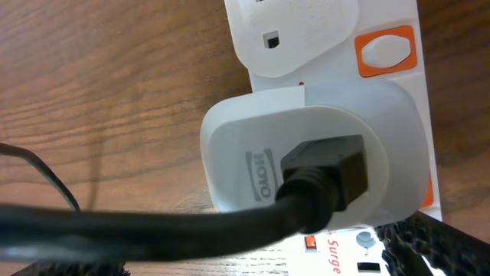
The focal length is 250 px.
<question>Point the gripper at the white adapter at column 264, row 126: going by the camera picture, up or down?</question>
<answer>Head up to aim at the white adapter at column 264, row 126.</answer>
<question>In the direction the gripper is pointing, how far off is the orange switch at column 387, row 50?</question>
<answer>0.024m more.</answer>
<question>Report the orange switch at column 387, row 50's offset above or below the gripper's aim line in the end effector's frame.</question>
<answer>Target offset 0.062m up.</answer>
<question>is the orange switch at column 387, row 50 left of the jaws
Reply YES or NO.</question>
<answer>NO</answer>
